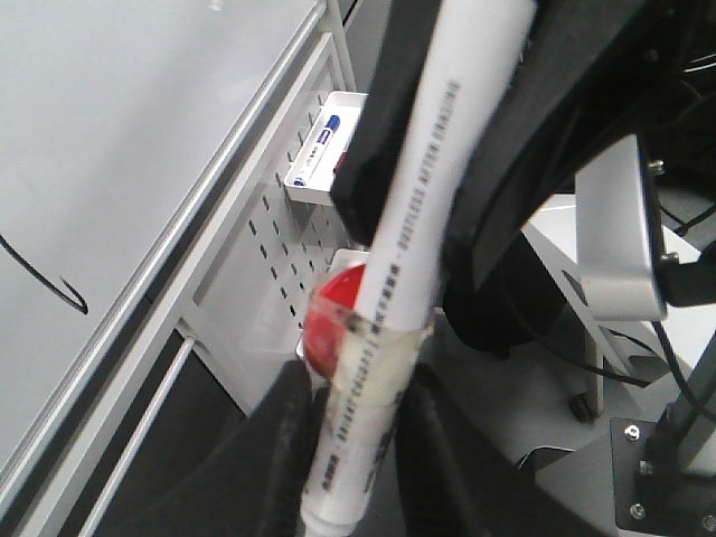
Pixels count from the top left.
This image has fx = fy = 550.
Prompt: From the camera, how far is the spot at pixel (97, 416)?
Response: approx. 41.5 centimetres

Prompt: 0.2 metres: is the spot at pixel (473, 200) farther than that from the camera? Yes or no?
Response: no

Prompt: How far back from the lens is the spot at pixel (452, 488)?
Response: approx. 7.2 centimetres

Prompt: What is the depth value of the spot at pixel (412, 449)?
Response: approx. 9.7 centimetres

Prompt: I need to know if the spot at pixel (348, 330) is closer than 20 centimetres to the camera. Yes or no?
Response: yes

